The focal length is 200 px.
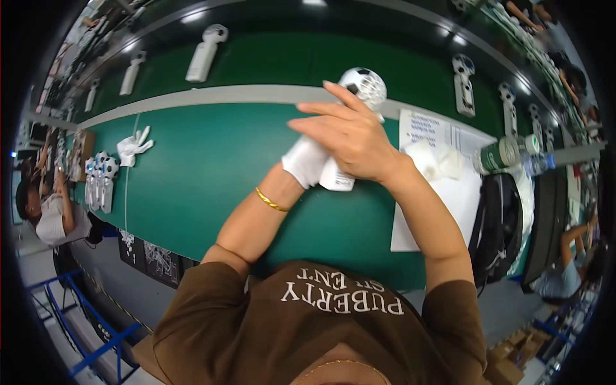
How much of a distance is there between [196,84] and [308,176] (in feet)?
1.232

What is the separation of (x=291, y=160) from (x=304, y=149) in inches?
0.91

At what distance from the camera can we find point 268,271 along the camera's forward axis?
0.352m

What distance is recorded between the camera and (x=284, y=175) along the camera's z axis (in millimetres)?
266

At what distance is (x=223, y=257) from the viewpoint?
247 mm

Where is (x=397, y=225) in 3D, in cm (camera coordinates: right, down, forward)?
(15.9, 5.8, 34.8)

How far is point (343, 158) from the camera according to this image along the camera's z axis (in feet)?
0.691

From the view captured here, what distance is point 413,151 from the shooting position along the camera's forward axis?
0.328m

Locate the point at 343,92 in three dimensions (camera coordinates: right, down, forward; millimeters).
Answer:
(35, -119, 205)

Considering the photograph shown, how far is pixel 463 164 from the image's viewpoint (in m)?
0.339

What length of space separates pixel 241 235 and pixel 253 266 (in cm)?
11.4

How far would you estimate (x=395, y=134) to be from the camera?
34.5cm

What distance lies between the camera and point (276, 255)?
1.163 feet

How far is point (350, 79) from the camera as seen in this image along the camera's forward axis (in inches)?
8.33

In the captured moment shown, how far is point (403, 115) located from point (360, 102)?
0.609ft

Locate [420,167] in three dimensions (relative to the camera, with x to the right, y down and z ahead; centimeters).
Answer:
(20.2, -5.2, 33.0)

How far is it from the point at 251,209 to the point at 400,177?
8.18 inches

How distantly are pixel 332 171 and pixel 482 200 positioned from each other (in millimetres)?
388
